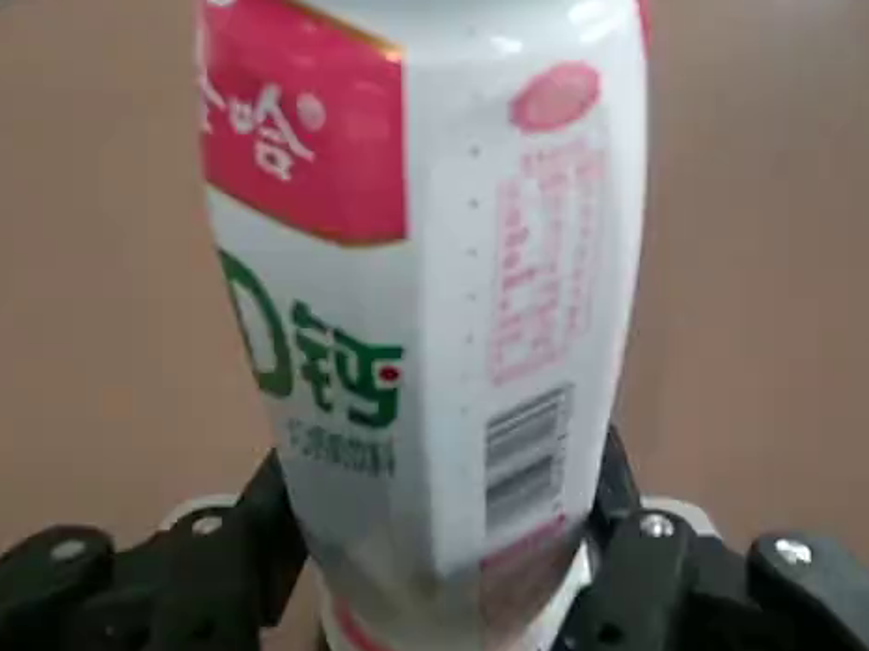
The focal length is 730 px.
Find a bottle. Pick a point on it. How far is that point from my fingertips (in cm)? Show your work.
Where the fingertips would meet: at (455, 454), depth ~ 15.6 cm
Bottle: at (422, 40), depth ~ 6.4 cm
Ahead = object depth - fingertip depth = 6.4 - 15.6 = -9.2 cm
Right of the fingertips ~ 0.2 cm
Down from the fingertips ~ -6.7 cm
Total distance = sqrt(ahead**2 + right**2 + down**2) = sqrt((-9.2)**2 + 0.2**2 + (-6.7)**2) = 11.4 cm
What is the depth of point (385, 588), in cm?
11.5
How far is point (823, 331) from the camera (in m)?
0.245
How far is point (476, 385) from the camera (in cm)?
8.6
